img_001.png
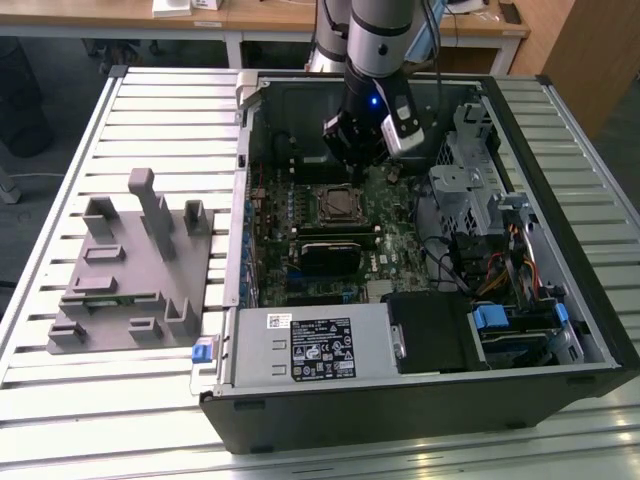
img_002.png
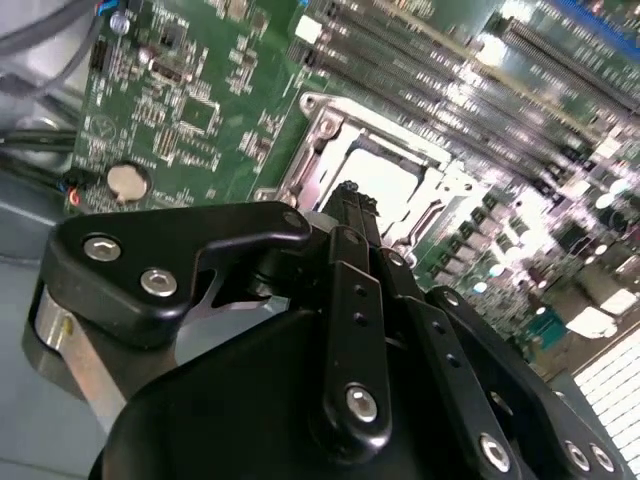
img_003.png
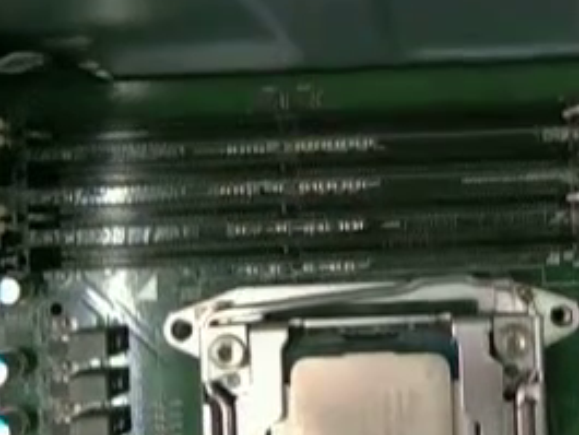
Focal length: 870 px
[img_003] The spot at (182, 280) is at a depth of 9 inches.
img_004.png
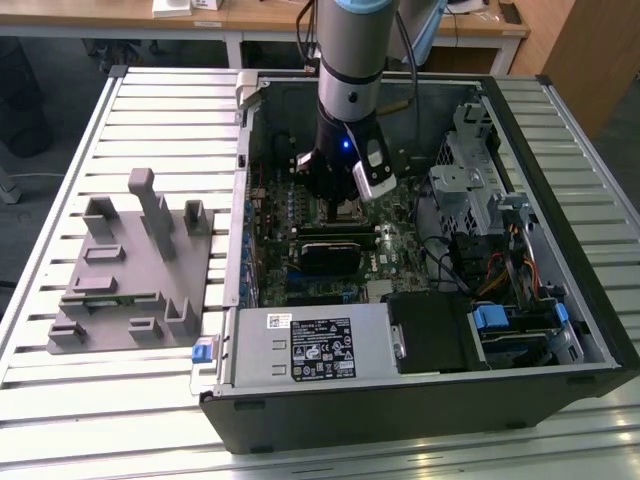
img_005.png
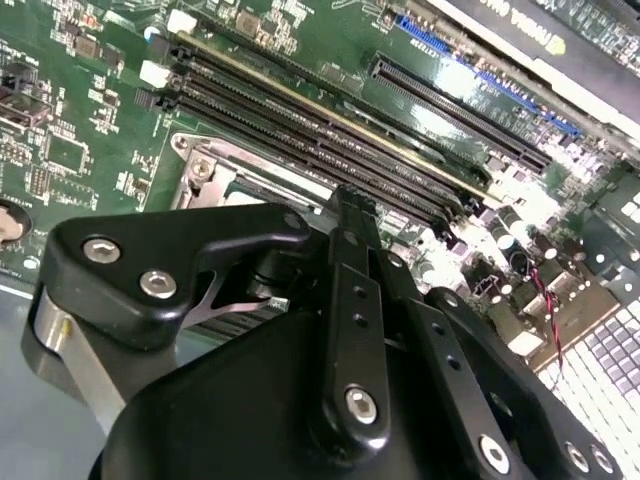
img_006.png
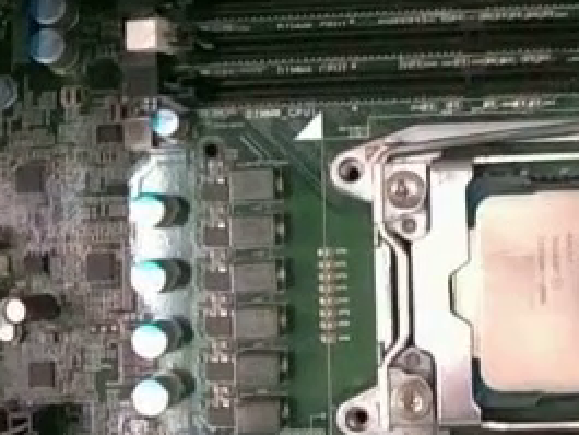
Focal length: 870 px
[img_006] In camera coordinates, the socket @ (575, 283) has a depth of 7 inches.
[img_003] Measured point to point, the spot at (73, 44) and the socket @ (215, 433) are 4 inches apart.
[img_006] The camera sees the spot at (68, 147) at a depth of 8 inches.
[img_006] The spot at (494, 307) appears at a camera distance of 7 inches.
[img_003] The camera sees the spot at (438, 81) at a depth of 8 inches.
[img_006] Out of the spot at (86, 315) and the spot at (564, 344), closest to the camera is the spot at (564, 344).
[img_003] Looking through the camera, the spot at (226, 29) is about 7 inches away.
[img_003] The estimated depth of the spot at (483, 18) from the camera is 6 inches.
